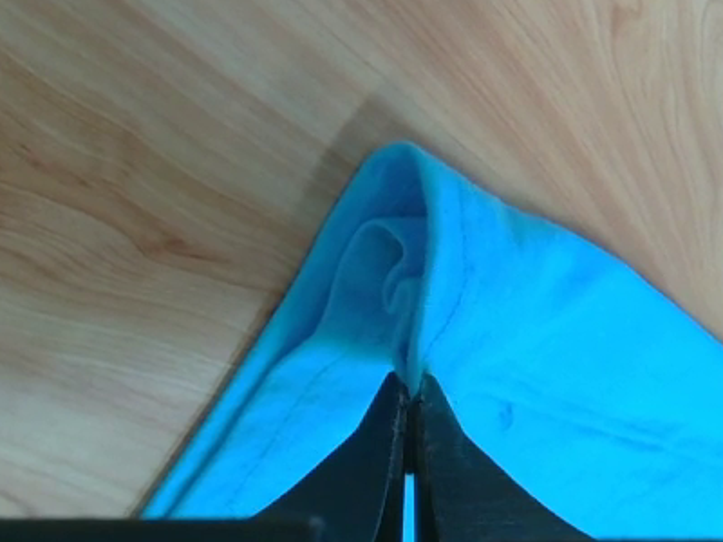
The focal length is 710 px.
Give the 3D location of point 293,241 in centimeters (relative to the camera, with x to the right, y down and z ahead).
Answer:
(-1.3, -0.6, 14.5)

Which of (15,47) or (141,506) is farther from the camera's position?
(141,506)

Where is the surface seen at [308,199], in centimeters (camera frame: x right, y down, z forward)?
(-1.0, -1.4, 14.1)

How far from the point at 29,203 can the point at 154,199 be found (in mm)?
20

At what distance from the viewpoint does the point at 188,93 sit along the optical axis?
12.1 centimetres

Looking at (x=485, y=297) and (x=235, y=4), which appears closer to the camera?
(x=235, y=4)

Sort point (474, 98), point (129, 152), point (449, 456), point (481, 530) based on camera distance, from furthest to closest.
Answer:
point (474, 98)
point (129, 152)
point (449, 456)
point (481, 530)

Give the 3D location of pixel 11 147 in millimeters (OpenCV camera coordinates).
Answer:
(-53, -19, 111)

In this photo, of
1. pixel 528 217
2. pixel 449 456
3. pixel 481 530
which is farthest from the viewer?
pixel 528 217

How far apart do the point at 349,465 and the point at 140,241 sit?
0.194 ft

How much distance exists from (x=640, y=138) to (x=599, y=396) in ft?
0.296

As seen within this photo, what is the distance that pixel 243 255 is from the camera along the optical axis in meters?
0.140

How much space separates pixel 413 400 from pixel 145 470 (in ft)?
0.209

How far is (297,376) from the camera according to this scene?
0.513 ft

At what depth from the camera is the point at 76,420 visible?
0.139 m

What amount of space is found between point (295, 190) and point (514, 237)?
0.060 m

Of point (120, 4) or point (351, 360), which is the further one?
point (351, 360)

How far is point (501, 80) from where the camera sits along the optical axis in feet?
0.497

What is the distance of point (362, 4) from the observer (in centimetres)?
12.8

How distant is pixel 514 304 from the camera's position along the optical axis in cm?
18.3

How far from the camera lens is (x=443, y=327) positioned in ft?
0.564

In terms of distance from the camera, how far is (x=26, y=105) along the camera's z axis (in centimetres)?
10.9
